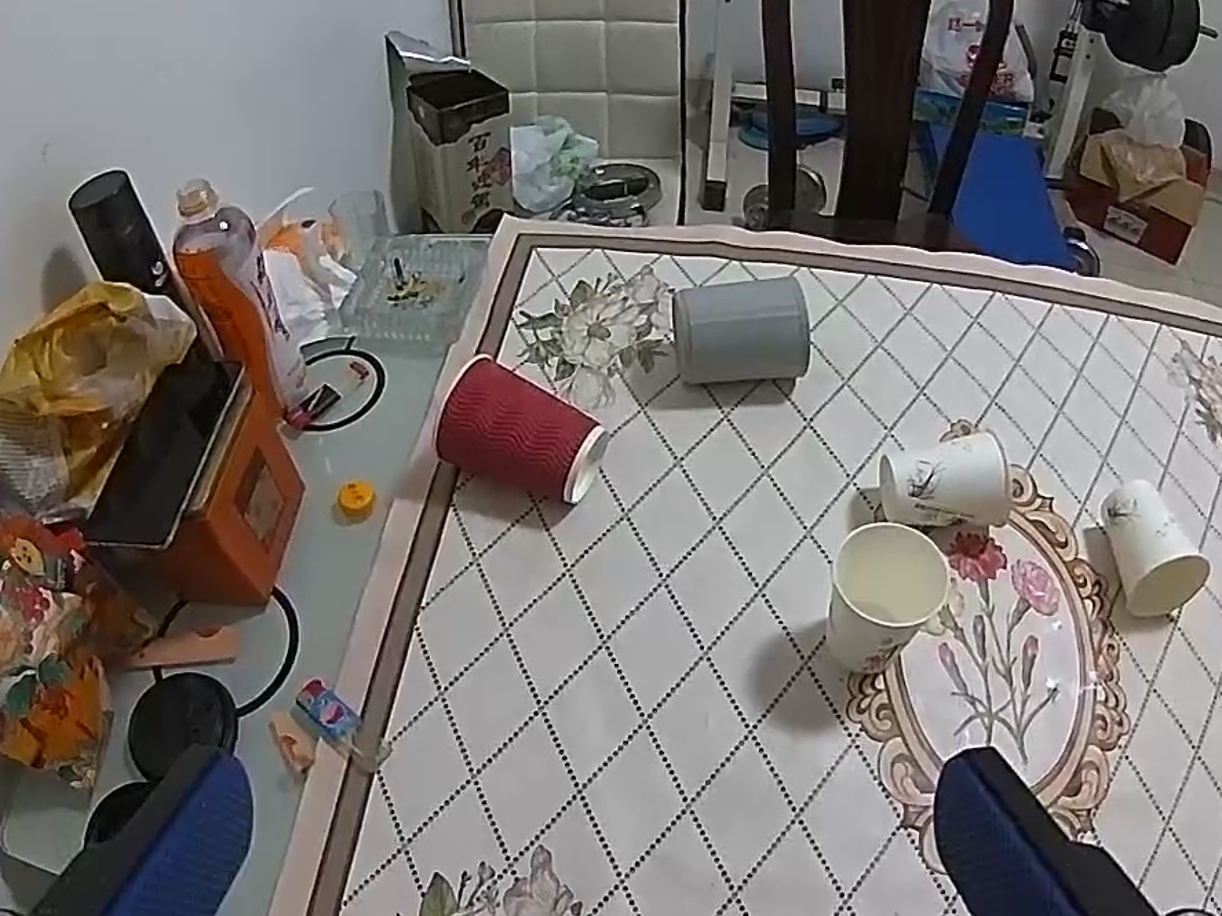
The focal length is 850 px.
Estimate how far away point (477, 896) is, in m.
0.470
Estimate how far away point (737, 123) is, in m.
2.355
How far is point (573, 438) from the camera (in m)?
0.598
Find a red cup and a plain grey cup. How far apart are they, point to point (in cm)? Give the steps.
Red cup: pixel (500, 427), depth ≈ 59.9 cm
Plain grey cup: pixel (730, 328), depth ≈ 64.8 cm
Offset in the image plane ≈ 19.3 cm
Depth offset = 64.8 − 59.9 = 4.9 cm
Straight-line distance = √(offset in the image plane² + depth offset²) = √(19.3² + 4.9²) = 19.9 cm
